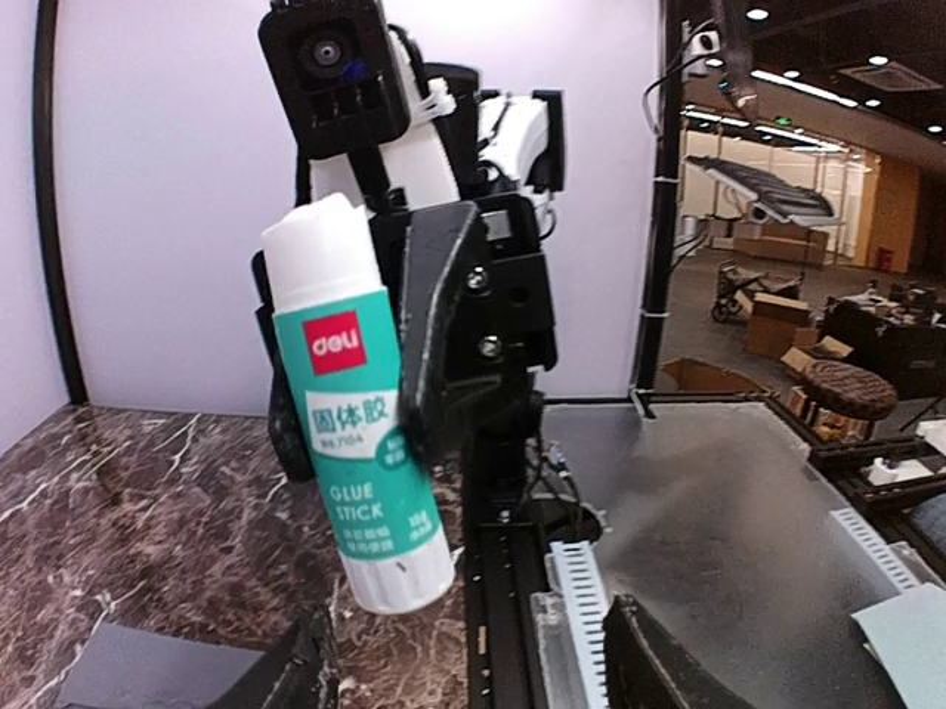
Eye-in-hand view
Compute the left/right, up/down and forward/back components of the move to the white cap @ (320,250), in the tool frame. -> 2.8 cm to the left / 6.9 cm up / 2.4 cm forward
